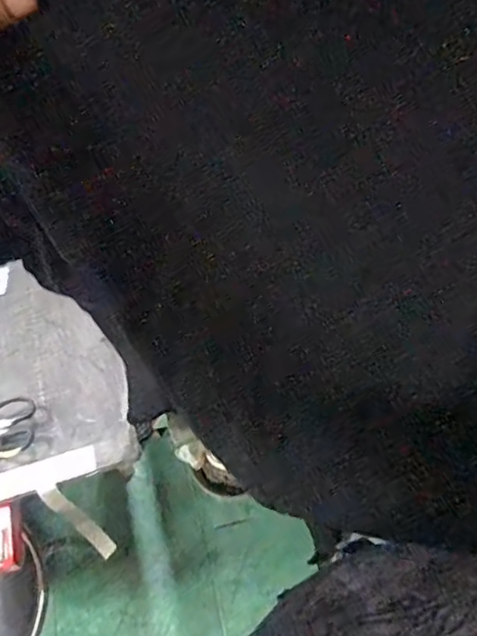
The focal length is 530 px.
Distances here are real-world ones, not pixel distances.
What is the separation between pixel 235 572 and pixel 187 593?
137 mm

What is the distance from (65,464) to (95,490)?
2.740 feet

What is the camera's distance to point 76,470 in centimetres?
74.9

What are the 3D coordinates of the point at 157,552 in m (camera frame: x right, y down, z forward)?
(-0.222, 0.630, 1.529)

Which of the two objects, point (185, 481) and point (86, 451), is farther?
point (185, 481)

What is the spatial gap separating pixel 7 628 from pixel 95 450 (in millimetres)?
607

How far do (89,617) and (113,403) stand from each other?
3.010ft

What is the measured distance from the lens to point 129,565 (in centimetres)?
151.1

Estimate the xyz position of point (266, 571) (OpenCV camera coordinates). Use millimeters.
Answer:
(72, 672, 1526)

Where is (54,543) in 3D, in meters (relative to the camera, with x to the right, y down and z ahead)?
(-0.486, 0.586, 1.467)

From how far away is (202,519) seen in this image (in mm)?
1563

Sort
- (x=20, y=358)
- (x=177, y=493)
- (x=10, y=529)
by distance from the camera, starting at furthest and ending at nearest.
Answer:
(x=177, y=493) > (x=20, y=358) > (x=10, y=529)

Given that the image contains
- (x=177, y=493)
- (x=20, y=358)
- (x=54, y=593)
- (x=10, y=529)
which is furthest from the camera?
(x=177, y=493)

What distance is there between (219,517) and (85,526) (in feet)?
2.504

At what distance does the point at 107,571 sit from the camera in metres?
1.484

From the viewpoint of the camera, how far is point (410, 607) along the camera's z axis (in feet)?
1.168

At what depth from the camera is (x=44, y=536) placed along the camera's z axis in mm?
1457

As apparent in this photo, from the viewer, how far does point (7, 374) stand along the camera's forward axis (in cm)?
81.9

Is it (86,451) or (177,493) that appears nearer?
(86,451)

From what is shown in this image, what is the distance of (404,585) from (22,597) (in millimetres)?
1024

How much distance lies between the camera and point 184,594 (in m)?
1.496

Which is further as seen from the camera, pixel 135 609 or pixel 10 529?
pixel 135 609

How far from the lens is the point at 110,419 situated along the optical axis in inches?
30.85
